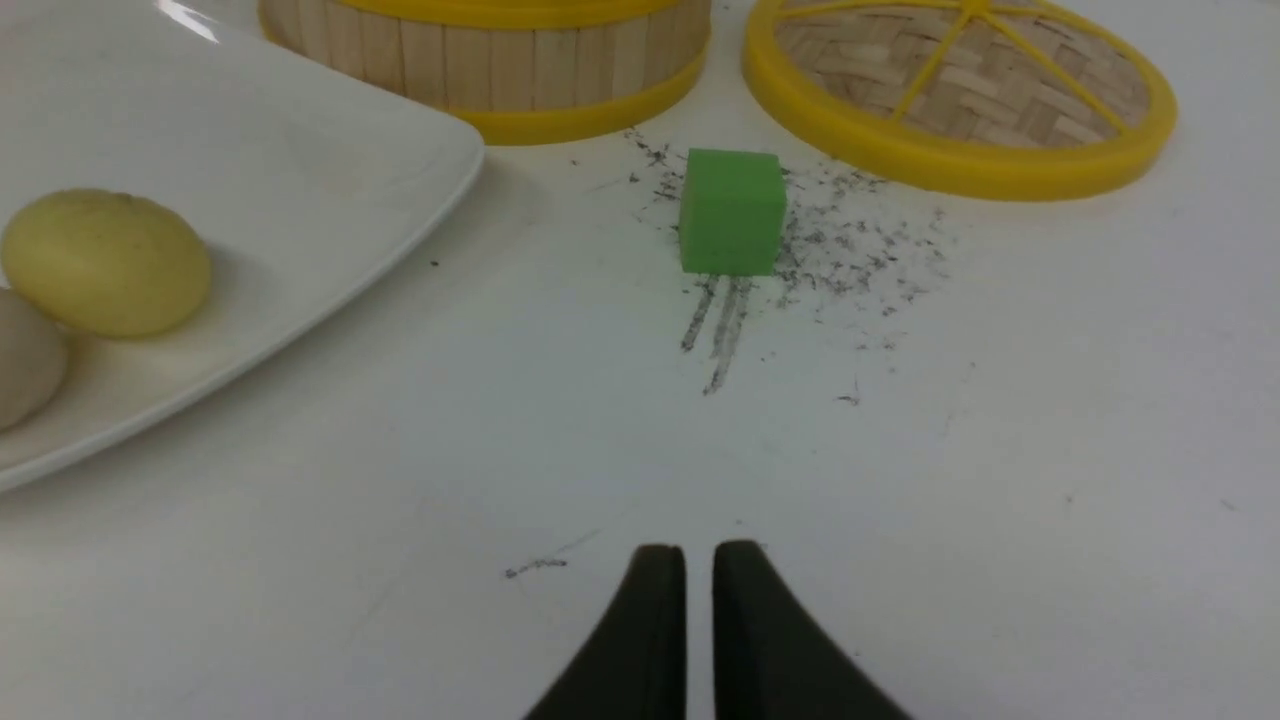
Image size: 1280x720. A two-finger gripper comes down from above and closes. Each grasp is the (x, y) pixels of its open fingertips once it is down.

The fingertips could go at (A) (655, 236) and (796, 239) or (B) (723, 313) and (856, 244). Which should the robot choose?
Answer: A

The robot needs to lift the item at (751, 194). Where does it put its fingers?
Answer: [[652, 227], [798, 236]]

